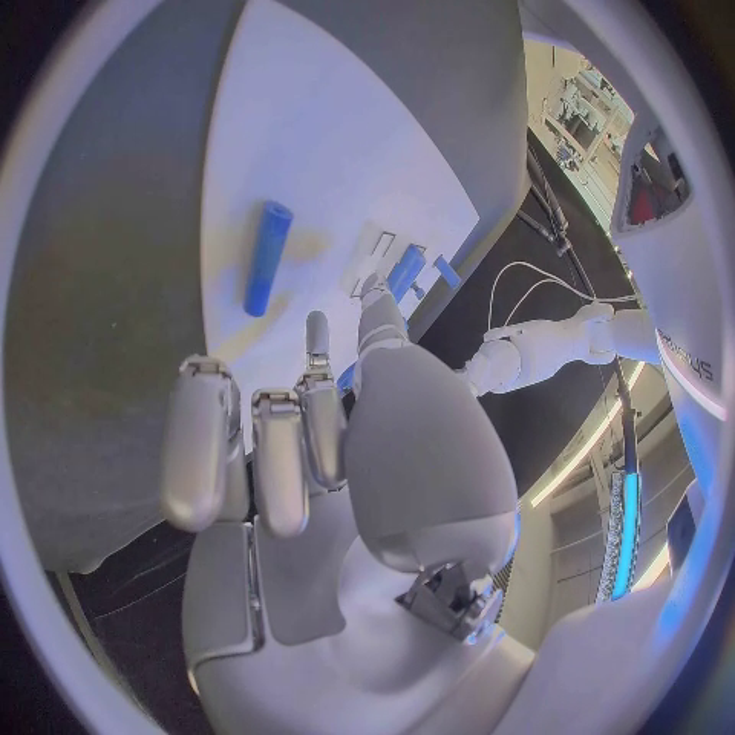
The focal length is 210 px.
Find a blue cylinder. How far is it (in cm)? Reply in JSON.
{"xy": [274, 225], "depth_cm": 7.9}
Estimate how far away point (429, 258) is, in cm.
26.0
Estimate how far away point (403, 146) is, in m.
0.102
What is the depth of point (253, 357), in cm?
15.5
